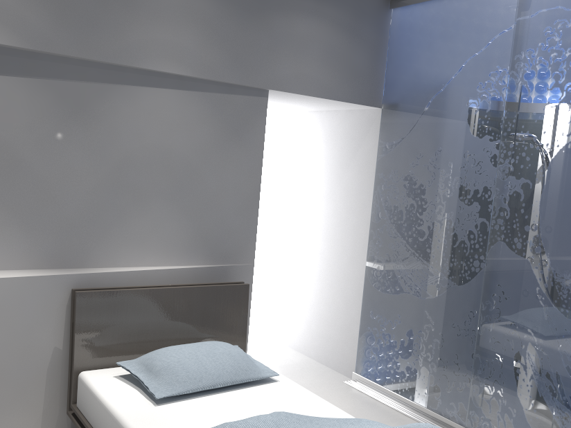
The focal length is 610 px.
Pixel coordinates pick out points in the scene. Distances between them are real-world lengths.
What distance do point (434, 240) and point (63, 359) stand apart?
2317mm

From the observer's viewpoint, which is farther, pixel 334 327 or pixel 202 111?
pixel 334 327

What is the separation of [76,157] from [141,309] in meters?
0.87

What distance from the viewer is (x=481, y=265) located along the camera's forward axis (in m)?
3.63

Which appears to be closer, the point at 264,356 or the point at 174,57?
the point at 174,57

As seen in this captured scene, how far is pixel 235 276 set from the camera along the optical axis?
3.84m

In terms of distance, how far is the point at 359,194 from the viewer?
4.56 m

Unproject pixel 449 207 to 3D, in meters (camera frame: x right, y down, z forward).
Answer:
(1.02, -0.04, 3.84)

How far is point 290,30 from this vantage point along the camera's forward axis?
151 inches

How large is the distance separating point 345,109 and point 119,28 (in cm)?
201

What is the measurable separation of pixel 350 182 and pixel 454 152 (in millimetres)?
998

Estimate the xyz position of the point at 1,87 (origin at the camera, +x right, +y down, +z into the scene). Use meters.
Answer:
(-1.38, -0.62, 2.97)

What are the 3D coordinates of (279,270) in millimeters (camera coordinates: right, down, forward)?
(-52, 496, 5383)

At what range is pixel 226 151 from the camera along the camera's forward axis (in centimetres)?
372

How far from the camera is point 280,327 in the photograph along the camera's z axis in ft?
17.6

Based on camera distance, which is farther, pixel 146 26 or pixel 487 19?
pixel 487 19

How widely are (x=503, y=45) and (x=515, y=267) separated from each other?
127cm

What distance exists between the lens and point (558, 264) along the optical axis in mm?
3220

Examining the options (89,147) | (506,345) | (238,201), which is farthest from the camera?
(238,201)

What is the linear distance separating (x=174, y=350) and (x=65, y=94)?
1.42 metres

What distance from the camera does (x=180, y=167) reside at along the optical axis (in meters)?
3.56

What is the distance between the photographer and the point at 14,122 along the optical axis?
302 centimetres

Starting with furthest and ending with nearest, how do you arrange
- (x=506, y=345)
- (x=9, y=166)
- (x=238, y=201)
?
(x=238, y=201), (x=506, y=345), (x=9, y=166)
